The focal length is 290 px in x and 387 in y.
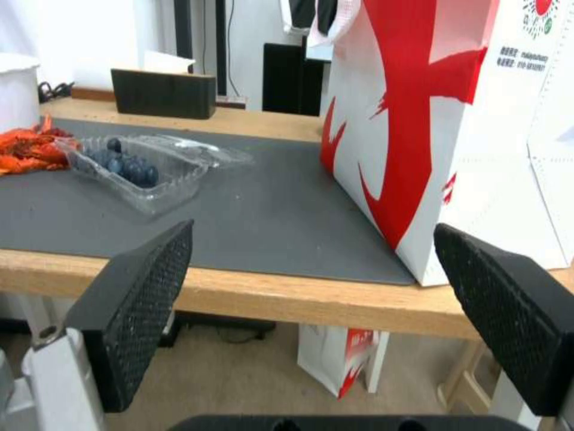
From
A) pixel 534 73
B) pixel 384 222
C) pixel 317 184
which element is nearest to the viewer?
pixel 534 73

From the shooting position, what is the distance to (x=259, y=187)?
0.429 m

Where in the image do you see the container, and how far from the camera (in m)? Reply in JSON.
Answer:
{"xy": [143, 167], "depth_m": 0.400}

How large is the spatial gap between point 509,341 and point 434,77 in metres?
0.200

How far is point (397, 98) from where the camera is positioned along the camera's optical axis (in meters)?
0.274

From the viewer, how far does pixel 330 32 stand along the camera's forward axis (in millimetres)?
272

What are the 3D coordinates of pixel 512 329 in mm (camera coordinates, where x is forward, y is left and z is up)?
(79, -62, -23)

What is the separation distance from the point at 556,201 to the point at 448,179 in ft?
0.403

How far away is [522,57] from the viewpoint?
8.09 inches

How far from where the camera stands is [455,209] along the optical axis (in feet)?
0.775

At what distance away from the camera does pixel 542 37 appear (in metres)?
0.204

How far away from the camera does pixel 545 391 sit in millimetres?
70

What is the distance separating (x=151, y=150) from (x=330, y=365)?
0.865m

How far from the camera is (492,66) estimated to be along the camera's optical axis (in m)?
0.201

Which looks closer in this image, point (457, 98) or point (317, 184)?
point (457, 98)

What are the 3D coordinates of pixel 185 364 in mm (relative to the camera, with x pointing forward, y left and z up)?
(1136, 398, -433)

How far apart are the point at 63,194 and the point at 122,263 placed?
365 mm

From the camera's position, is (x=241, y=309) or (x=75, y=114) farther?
(x=75, y=114)
